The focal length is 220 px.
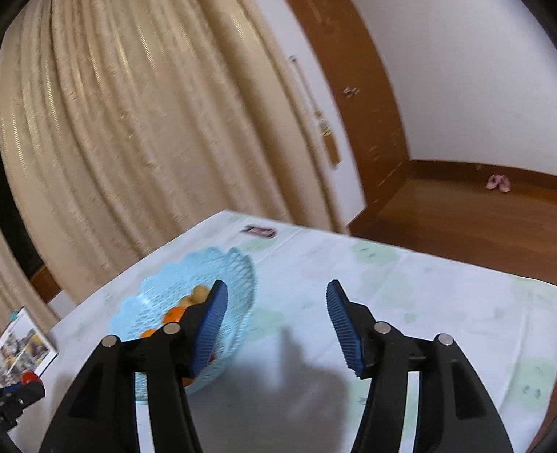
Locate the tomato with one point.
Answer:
(29, 376)

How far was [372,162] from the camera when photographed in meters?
1.520

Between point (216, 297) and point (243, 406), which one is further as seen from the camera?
point (243, 406)

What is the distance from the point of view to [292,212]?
981 mm

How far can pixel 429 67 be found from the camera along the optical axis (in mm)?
1256

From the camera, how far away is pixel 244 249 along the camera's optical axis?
37.3cm

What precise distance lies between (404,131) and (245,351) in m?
2.343

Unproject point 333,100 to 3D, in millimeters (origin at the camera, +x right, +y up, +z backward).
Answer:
(343, 776, -1202)

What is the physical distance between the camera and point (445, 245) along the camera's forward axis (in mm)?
1113

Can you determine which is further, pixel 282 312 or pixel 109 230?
pixel 109 230

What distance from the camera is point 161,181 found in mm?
621

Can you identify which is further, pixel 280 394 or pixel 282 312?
pixel 282 312

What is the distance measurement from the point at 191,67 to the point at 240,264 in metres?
0.784

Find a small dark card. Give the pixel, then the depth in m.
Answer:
(258,231), 0.407 m

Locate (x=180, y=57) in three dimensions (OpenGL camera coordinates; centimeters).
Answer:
(-34.8, 60.8, -57.6)

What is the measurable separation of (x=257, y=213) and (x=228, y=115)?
1.337 feet

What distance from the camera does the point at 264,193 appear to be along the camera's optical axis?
34.94 inches

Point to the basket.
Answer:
(161,293)

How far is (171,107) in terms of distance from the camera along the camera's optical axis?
2.184 feet

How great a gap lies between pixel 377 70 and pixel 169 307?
219.5cm
